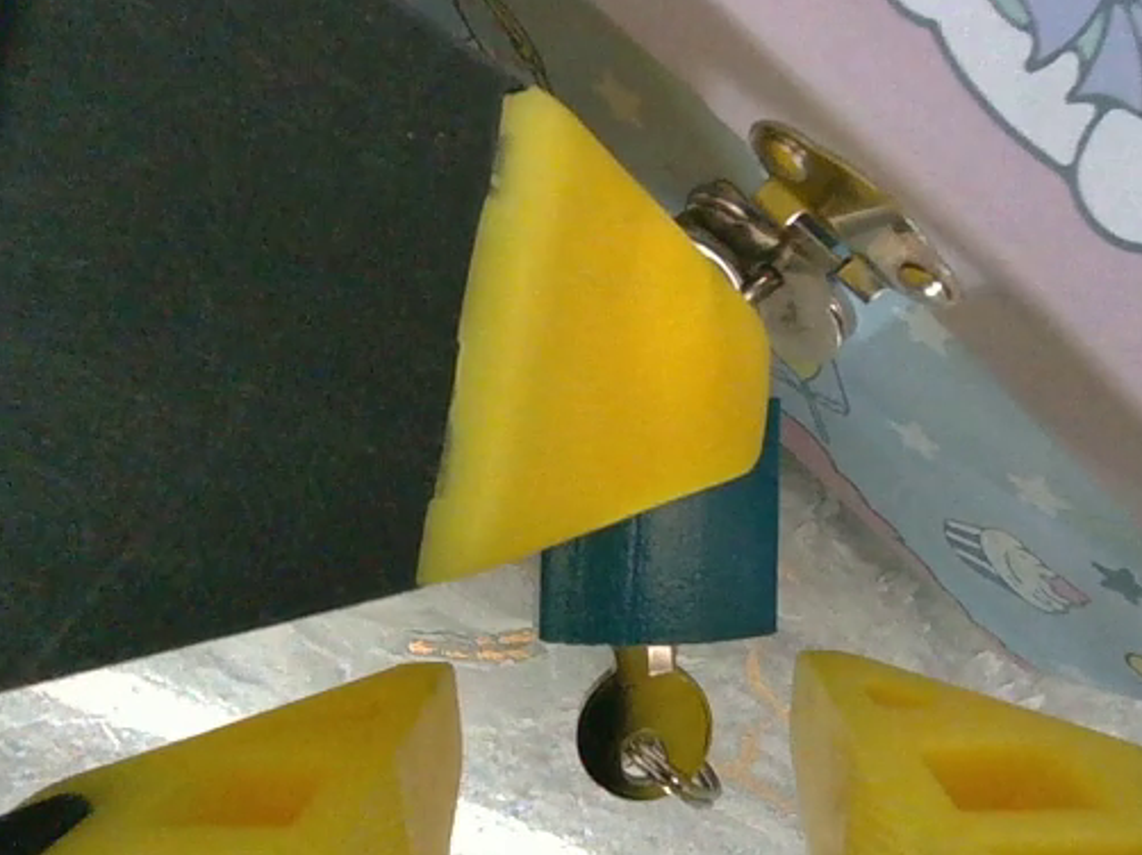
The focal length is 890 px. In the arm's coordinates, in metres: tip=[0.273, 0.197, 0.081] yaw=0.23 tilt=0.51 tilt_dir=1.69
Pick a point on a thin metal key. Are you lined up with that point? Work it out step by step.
Thin metal key: at (647, 715)
Where the gripper would land: (627, 701)
Offset right in the image ≈ 0.002 m
Offset up in the image ≈ -0.001 m
Image right, in the arm's axes = (cos(yaw), sin(yaw)) = (cos(0.23), sin(0.23)) = (0.974, 0.228)
Image up, in the arm's axes = (-sin(yaw), cos(yaw)) = (-0.228, 0.974)
Move = offset right × image right + offset up × image up = 0.002 × (0.974, 0.228) + (-0.001) × (-0.228, 0.974) = (0.002, -0.001) m
Goal = tip + move = (0.273, 0.197) + (0.002, -0.001) = (0.275, 0.196) m
Length of the move = √(0.002² + (-0.001)²) = 0.002 m
Lined up (within 0.02 m)? 0.002 < 0.02, so yes
